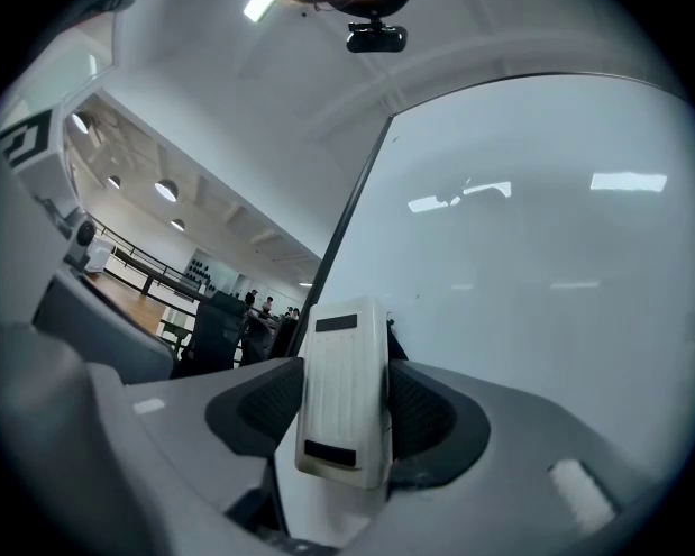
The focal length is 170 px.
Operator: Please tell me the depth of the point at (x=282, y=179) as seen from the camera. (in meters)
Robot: 2.143 m
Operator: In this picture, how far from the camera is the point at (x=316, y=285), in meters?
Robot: 0.202 m
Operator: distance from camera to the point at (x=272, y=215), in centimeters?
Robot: 208.4 cm
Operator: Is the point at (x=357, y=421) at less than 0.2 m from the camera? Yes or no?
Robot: Yes
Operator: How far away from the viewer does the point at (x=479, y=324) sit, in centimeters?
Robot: 9.8 cm
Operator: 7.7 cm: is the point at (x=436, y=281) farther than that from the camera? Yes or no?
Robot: Yes
